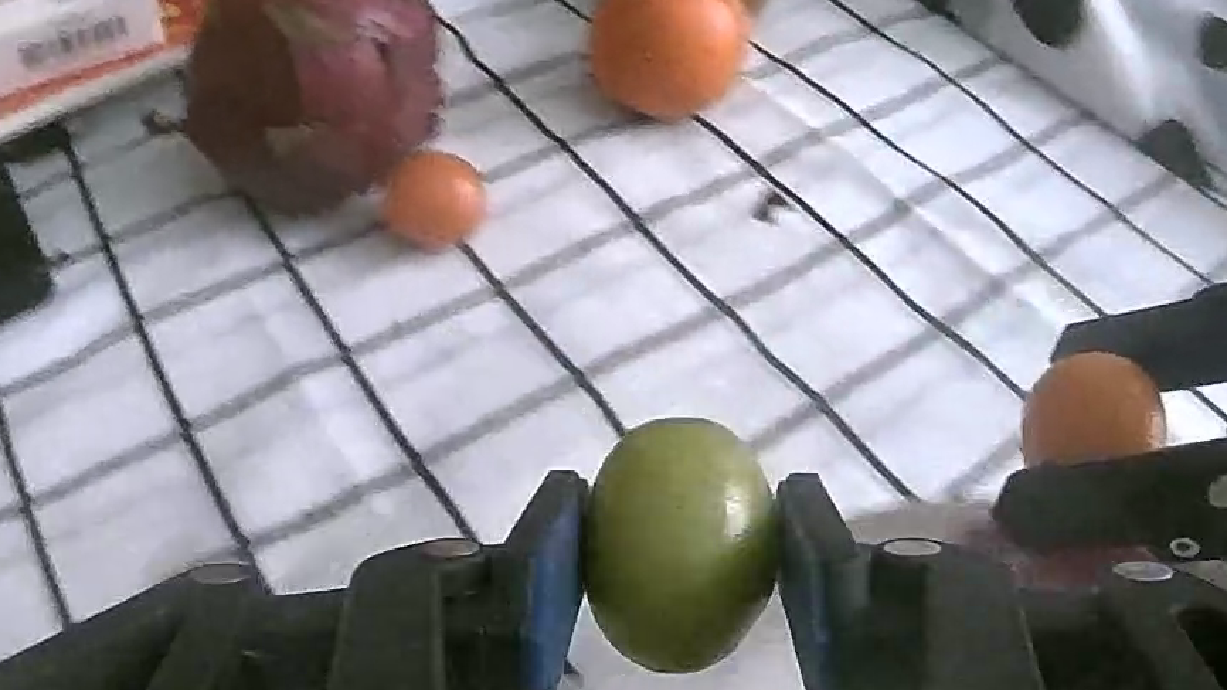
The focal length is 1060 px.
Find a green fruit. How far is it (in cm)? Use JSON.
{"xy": [680, 551], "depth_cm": 13.6}
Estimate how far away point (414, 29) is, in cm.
27.9
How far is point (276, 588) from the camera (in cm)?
21.3
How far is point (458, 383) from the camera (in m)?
0.260
